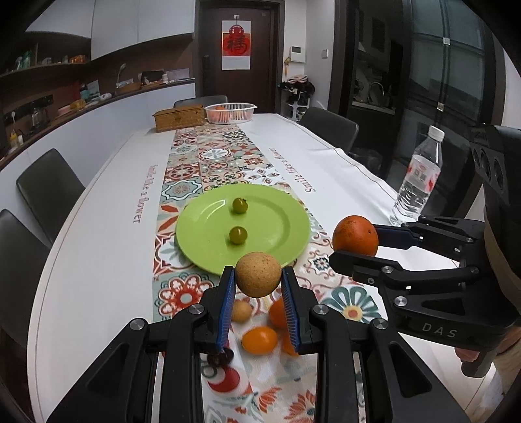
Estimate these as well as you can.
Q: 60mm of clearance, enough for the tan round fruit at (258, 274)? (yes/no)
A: Yes
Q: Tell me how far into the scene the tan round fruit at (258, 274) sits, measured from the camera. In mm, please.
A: 107mm
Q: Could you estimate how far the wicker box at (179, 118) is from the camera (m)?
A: 0.824m
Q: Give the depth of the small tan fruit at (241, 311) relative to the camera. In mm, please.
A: 206mm
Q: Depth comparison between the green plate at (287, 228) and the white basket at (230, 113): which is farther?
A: The white basket
